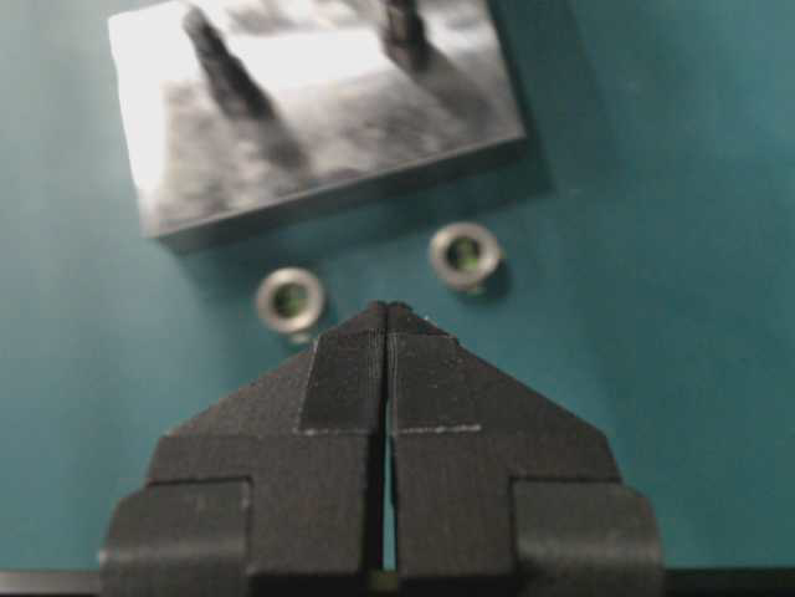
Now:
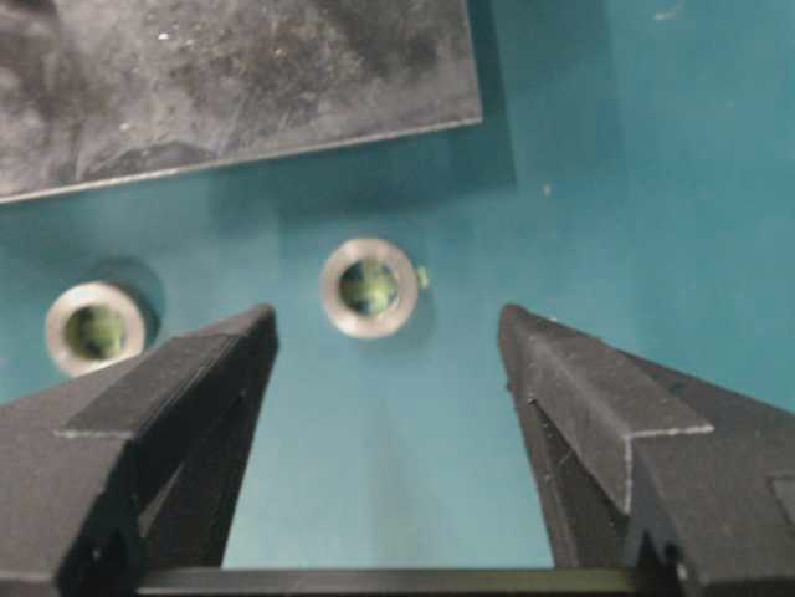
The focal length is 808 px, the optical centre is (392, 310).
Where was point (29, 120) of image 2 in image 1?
[261, 165]
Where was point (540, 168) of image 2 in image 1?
[571, 178]
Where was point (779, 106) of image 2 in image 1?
[721, 124]
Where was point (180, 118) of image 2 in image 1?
[346, 154]
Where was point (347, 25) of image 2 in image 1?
[439, 95]
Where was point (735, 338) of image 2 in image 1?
[727, 271]
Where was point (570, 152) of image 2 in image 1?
[589, 167]
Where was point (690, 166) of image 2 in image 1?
[669, 166]
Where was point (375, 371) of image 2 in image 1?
[477, 317]
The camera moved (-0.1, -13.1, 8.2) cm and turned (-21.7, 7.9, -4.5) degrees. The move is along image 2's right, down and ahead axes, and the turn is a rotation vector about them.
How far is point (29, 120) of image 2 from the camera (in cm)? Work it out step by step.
In image 1: (261, 165)
Lens distortion: small
Corrected for the turn = (261, 165) rotated by (21.7, -7.9, 4.5) degrees = (138, -223)
Parallax in y = -223 - 120 = -343 px
Pixels from centre = -223 - 310 = -533 px
Depth = (focal length × move down - pixels from centre × move ahead) / parallax = (808 × (-13.1) - (-533) × 8.2) / (-343) = (-10584.8 - (-4370.6)) / (-343) = -6214.2 / (-343) = 18.1 cm
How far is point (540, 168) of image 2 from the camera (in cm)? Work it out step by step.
In image 1: (571, 178)
Lens distortion: small
Corrected for the turn = (571, 178) rotated by (21.7, -7.9, 4.5) degrees = (497, -154)
Parallax in y = -154 - 168 = -322 px
Pixels from centre = -154 - 310 = -464 px
Depth = (focal length × move down - pixels from centre × move ahead) / parallax = (808 × (-13.1) - (-464) × 8.2) / (-322) = (-10584.8 - (-3804.8)) / (-322) = -6780 / (-322) = 21.1 cm
